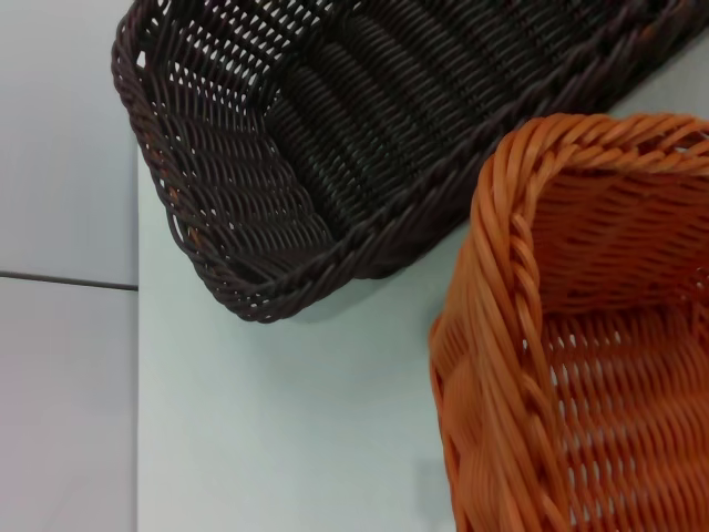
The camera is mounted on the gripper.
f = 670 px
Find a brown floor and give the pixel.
not visible
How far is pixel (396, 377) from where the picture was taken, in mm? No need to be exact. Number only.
368
